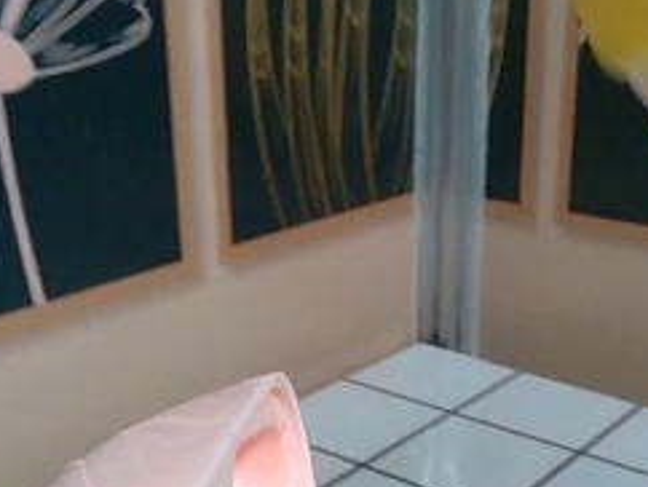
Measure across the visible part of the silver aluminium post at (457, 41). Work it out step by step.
Real size ≈ 5.8 cm
Edges: (417, 39), (492, 43)
Size in the image = sqrt((492 - 417)^2 + (43 - 39)^2) = 75 px
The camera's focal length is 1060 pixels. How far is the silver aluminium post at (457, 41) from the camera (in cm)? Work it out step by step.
Depth = focal length * real size / size in the image = 1060 * 5.8 / 75 = 82.0 cm
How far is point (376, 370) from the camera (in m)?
0.808
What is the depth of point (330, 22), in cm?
73.8
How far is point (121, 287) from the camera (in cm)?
64.1
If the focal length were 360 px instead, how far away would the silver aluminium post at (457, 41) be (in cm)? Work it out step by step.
Depth = focal length * real size / size in the image = 360 * 5.8 / 75 = 27.8 cm
